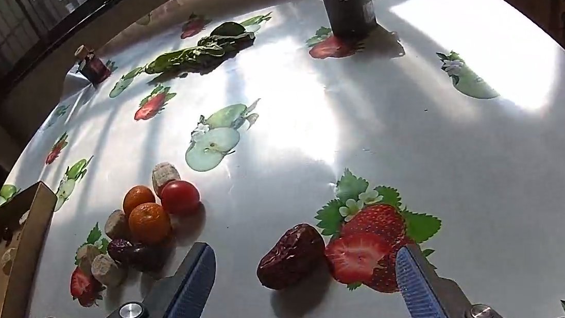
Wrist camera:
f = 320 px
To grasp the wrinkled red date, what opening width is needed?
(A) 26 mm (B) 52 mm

(A) 26 mm

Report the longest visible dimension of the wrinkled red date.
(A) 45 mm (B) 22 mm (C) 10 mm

(A) 45 mm

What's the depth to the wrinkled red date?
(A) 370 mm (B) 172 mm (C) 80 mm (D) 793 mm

(B) 172 mm

